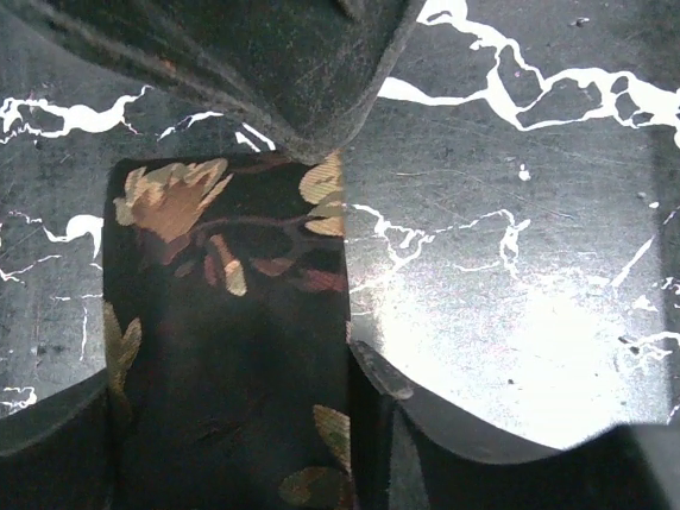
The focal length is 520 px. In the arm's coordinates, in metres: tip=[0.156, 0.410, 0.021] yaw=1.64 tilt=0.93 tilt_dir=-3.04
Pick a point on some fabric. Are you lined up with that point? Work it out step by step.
Fabric: pixel (226, 266)
Where the gripper would land, going straight down: (250, 351)
Gap right in the picture ~ -0.001 m
Gap up in the picture ~ 0.020 m
Picture right, in the arm's axes = (cos(yaw), sin(yaw)) = (cos(1.64), sin(1.64)) = (-0.069, 0.998)
Picture up, in the arm's axes = (-sin(yaw), cos(yaw)) = (-0.998, -0.069)
Move = gap right * picture right + gap up * picture up = -0.001 * (-0.069, 0.998) + 0.020 * (-0.998, -0.069) = (-0.020, -0.002) m
New position = tip + move = (0.156, 0.410) + (-0.020, -0.002) = (0.136, 0.408) m
Distance to move = sqrt((-0.020)**2 + (-0.002)**2) = 0.02010 m
Lined up (within 0.02 m)? 0.02010 >= 0.02, so no
